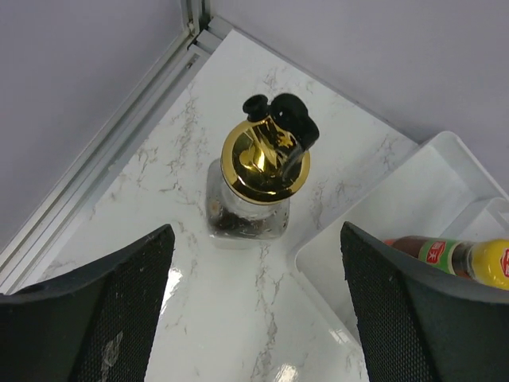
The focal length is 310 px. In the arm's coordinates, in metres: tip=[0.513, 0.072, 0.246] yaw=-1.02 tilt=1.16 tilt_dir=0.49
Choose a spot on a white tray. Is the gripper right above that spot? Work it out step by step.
White tray: pixel (419, 200)
Where the gripper would land: (246, 241)
Gap right in the picture: about 0.246 m
Gap up in the picture: about 0.077 m
Picture right, in the arm's axes = (cos(yaw), sin(yaw)) = (cos(-1.02), sin(-1.02)) = (0.523, -0.852)
Picture up, in the arm's axes = (-sin(yaw), cos(yaw)) = (0.852, 0.523)
Move = gap right * picture right + gap up * picture up = 0.246 * (0.523, -0.852) + 0.077 * (0.852, 0.523) = (0.194, -0.169) m
Goal = tip + move = (0.513, 0.072) + (0.194, -0.169) = (0.707, -0.097) m
Distance to move = sqrt(0.194^2 + (-0.169)^2) = 0.257 m
Lined up (within 0.02 m)? 0.257 >= 0.02, so no
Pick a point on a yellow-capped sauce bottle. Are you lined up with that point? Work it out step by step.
Yellow-capped sauce bottle: pixel (479, 262)
Where the gripper would land: (246, 241)
Gap right in the picture: about 0.158 m
Gap up in the picture: about -0.012 m
Picture right, in the arm's axes = (cos(yaw), sin(yaw)) = (cos(-1.02), sin(-1.02)) = (0.523, -0.852)
Picture up, in the arm's axes = (-sin(yaw), cos(yaw)) = (0.852, 0.523)
Move = gap right * picture right + gap up * picture up = 0.158 * (0.523, -0.852) + (-0.012) * (0.852, 0.523) = (0.072, -0.141) m
Goal = tip + move = (0.513, 0.072) + (0.072, -0.141) = (0.585, -0.069) m
Distance to move = sqrt(0.072^2 + (-0.141)^2) = 0.158 m
Lined up (within 0.02 m)? 0.158 >= 0.02, so no
